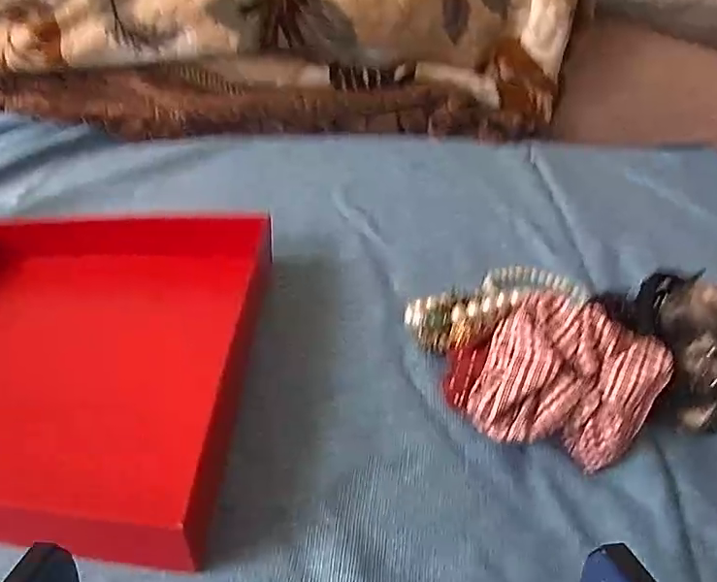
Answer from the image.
Determine whether the spot at (585, 368) is positioned at a distance of less than 10 cm from the camera.
Options: No | Yes
No
How far does the camera sit from the spot at (512, 31)?
Options: 103.8 cm | 57.0 cm
57.0 cm
How much distance separates the camera from the spot at (342, 353)?
Options: 16.8 cm | 31.9 cm
31.9 cm
Distance from camera: which is greater, the spot at (106, 520) or the spot at (667, 430)?
Options: the spot at (667, 430) | the spot at (106, 520)
the spot at (667, 430)
Distance of the spot at (357, 383) from the lens?
Options: 52.2 cm | 29.9 cm | 91.0 cm | 158.6 cm
29.9 cm
how far away is the spot at (285, 171) from the camera in this shot
Options: 51.9 cm | 82.4 cm
51.9 cm
